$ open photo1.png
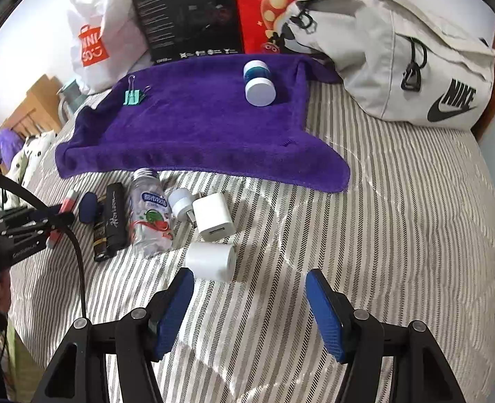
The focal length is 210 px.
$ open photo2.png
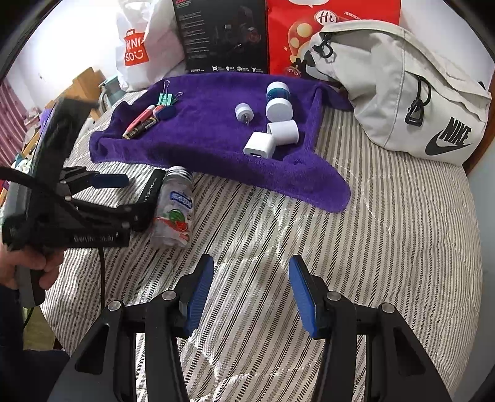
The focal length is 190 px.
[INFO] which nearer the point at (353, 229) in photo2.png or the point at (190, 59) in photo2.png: the point at (353, 229) in photo2.png
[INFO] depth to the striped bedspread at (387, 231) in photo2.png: 6.4 inches
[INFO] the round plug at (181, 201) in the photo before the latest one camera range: 6.7 inches
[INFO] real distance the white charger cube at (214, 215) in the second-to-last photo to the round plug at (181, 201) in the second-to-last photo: 1.3 inches
